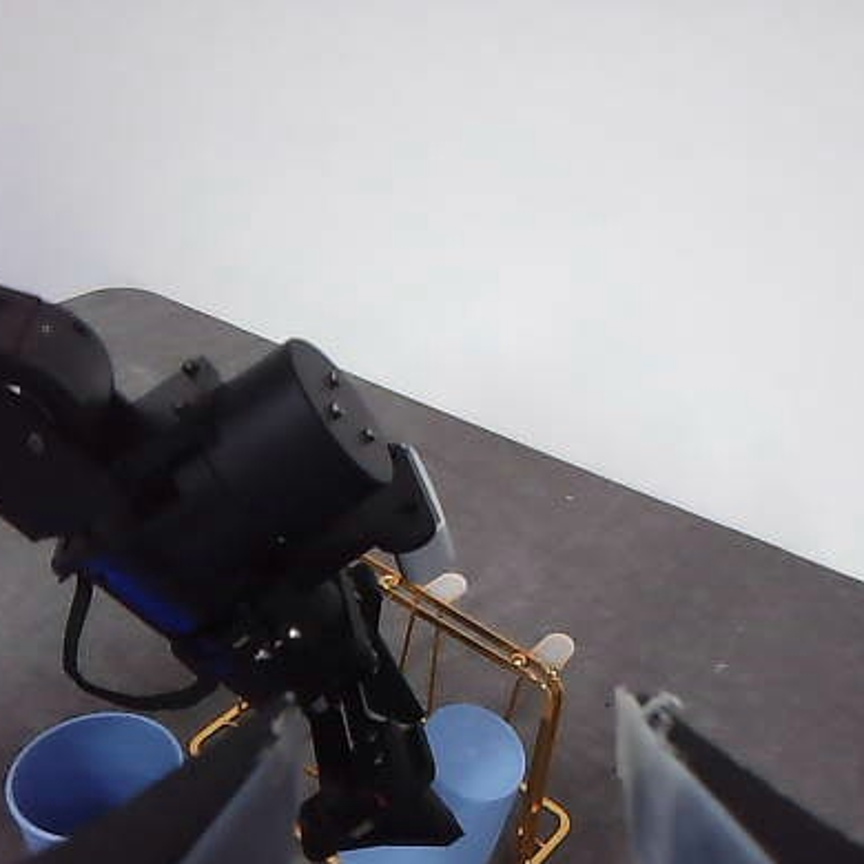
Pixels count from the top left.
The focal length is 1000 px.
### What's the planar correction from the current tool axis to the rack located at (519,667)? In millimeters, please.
20 millimeters right, then 186 millimeters down

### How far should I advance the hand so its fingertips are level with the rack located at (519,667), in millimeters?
about 358 millimeters

